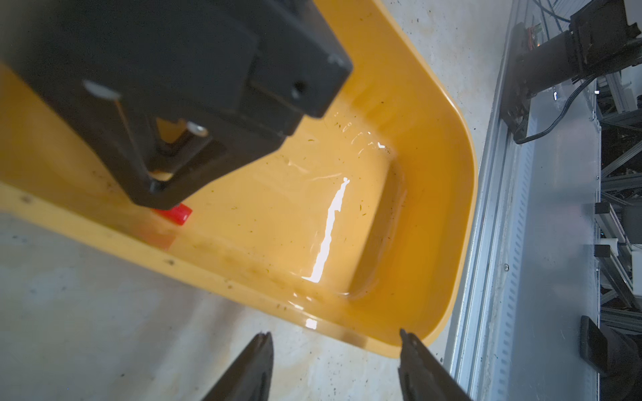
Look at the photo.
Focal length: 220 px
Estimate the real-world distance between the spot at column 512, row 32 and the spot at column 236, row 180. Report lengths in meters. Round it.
About 0.52 m

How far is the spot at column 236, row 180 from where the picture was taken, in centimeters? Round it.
About 13 cm

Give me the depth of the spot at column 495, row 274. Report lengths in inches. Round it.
About 11 in

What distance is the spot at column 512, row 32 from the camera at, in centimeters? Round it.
About 38 cm

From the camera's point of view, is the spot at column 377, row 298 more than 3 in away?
Yes

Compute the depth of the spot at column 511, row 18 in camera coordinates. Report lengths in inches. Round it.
About 15 in

